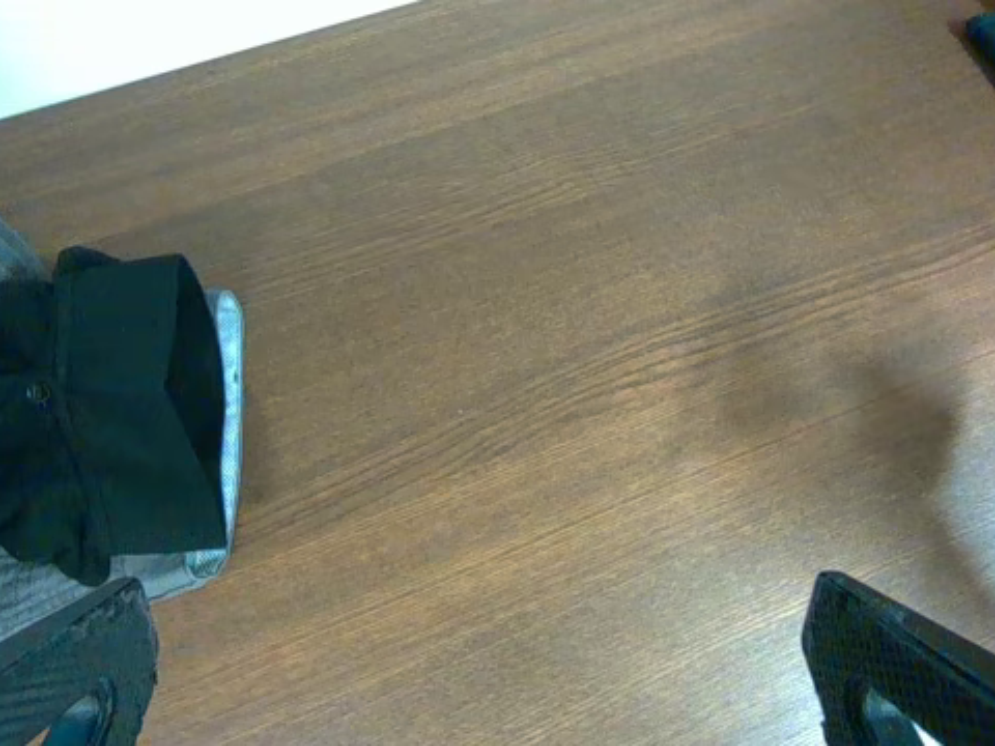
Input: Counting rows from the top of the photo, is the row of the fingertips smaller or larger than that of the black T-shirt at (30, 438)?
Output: The row number is larger for the fingertips.
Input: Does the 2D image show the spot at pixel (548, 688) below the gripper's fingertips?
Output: Yes.
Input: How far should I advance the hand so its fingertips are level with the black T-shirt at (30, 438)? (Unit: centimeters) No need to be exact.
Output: Close to 24 cm.
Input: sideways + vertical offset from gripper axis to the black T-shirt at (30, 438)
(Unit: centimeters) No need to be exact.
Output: You'd move 25 cm left and 12 cm down.
